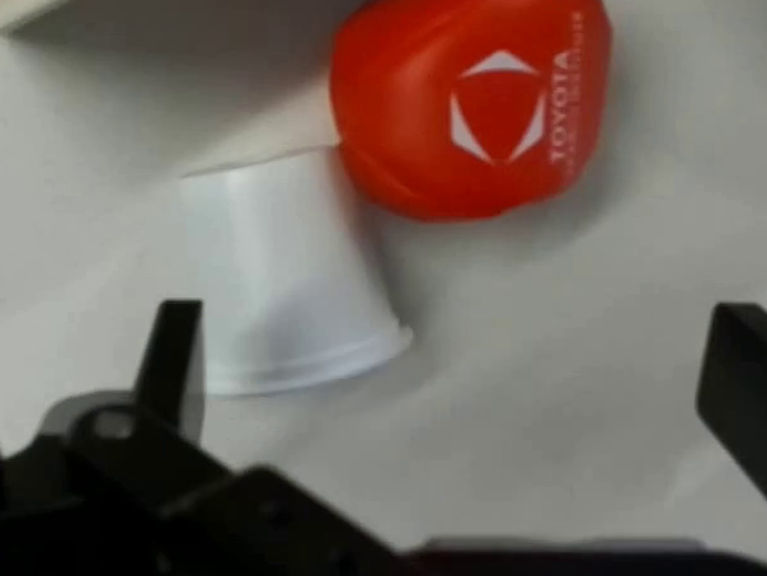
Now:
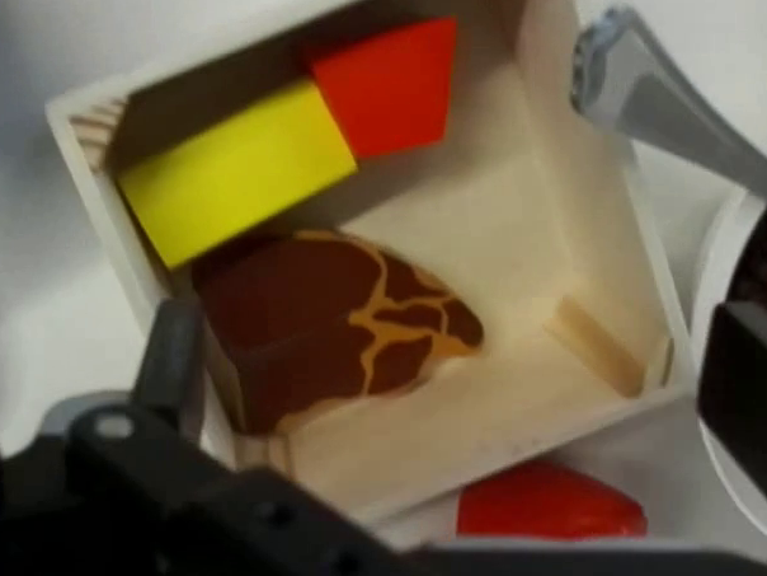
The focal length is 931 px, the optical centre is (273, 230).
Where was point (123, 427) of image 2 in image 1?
on the gripper
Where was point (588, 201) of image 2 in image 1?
out of view
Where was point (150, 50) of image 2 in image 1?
out of view
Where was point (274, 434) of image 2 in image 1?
out of view
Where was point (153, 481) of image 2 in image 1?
on the gripper
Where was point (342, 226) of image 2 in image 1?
out of view
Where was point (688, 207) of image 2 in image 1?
out of view
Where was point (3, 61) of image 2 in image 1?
out of view
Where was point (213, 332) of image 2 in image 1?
out of view
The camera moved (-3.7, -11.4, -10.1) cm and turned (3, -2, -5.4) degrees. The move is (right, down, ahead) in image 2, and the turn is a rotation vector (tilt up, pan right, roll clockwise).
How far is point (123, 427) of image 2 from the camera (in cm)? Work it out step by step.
In image 1: it moves with the camera, so can't triangulate
Depth by eye ≈ 11.5 cm
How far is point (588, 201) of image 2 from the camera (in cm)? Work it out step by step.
In image 1: out of view, so can't triangulate
Depth by eye ≈ 27.0 cm
